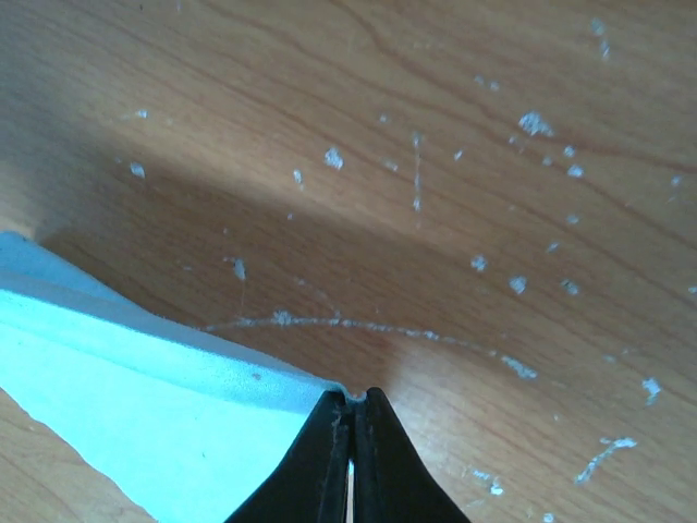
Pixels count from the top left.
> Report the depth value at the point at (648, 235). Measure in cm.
11.2
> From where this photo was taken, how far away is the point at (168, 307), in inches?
5.7
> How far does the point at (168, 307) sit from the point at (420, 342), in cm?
8.6
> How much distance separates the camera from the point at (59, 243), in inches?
6.0
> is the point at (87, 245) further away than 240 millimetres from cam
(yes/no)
No
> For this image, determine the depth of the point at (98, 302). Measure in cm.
14.9
